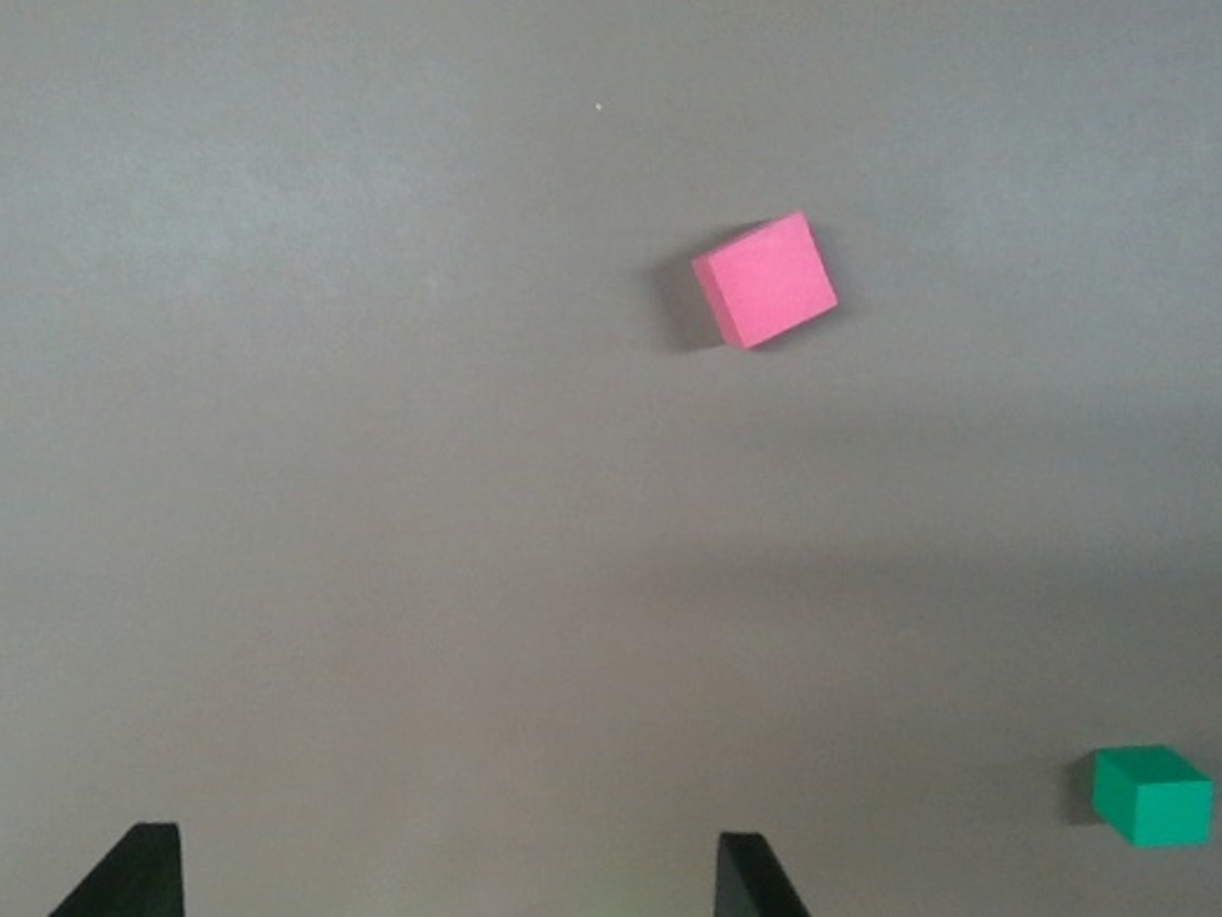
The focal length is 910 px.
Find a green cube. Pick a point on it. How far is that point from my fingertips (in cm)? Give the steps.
Where the fingertips would meet: at (449, 883), depth: about 16.4 cm
Green cube: at (1152, 796), depth: about 61.6 cm
Forward = object depth - fingertip depth = 61.6 - 16.4 = 45.2 cm
Right of the fingertips: about 45.2 cm
Down from the fingertips: about 11.3 cm
Distance = sqrt(forward^2 + right^2 + down^2) = sqrt(45.2^2 + 45.2^2 + 11.3^2) = 64.9 cm
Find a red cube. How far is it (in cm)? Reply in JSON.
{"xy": [765, 282], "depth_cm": 53.3}
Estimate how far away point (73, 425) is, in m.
0.64
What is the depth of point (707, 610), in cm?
64.8
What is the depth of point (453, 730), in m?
0.68
